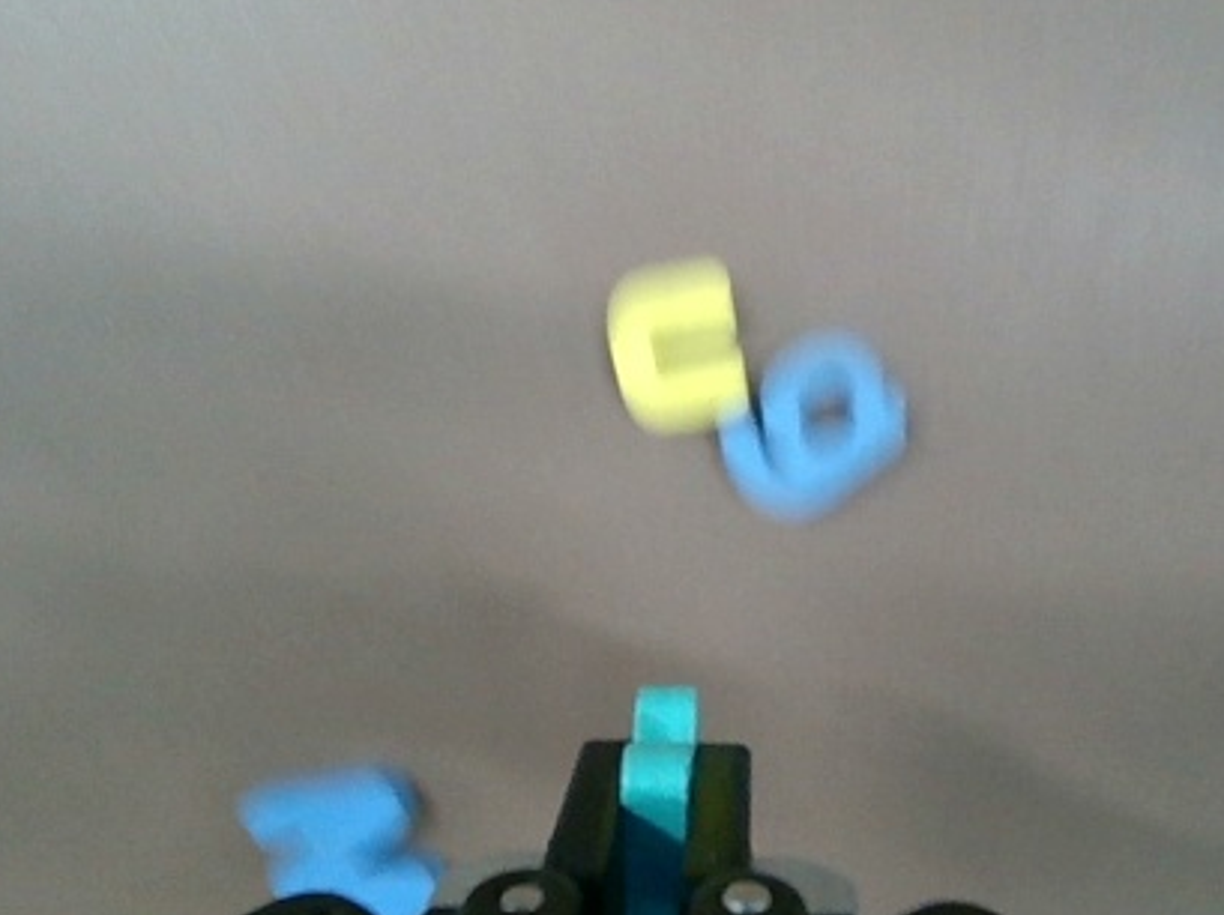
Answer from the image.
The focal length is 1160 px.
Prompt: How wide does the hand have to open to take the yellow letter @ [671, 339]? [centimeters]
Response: 2.5 centimeters, roughly.

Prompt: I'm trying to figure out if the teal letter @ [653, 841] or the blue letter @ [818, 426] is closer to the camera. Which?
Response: The teal letter is nearer.

